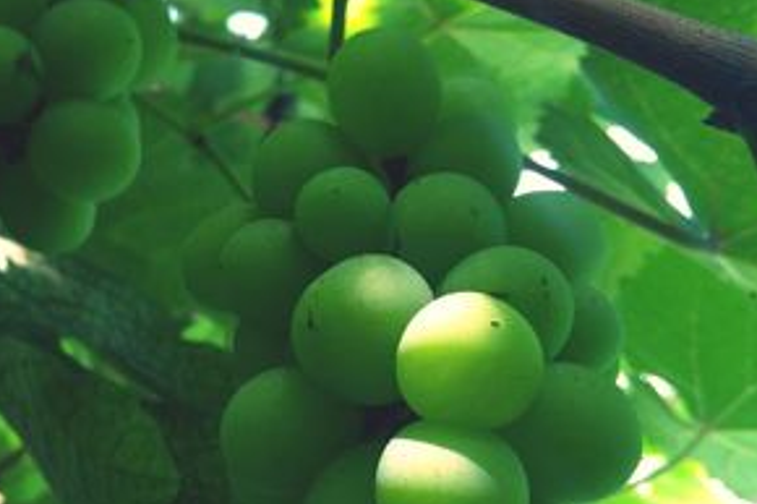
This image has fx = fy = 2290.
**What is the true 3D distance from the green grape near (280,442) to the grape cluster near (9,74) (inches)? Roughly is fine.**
Roughly 3 inches

